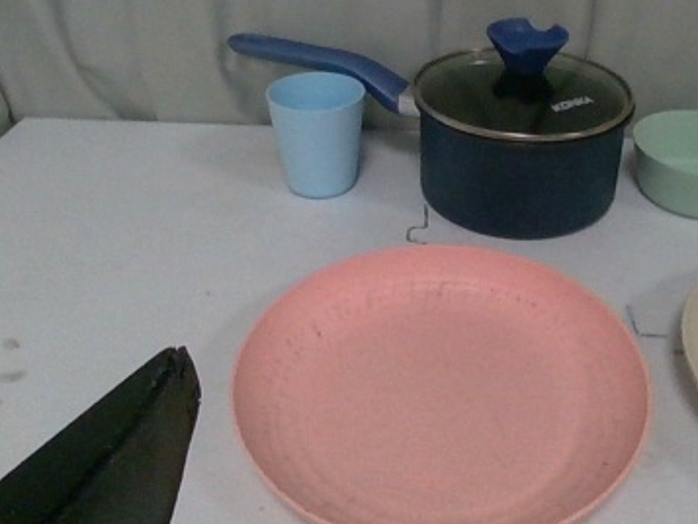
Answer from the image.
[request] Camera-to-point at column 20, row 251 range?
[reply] Roughly 59.4 centimeters from the viewpoint.
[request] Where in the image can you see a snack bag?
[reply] I can't see the snack bag here.
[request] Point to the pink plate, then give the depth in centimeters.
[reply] column 438, row 395, 44.7 centimeters
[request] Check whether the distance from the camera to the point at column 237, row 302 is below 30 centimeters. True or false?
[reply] False
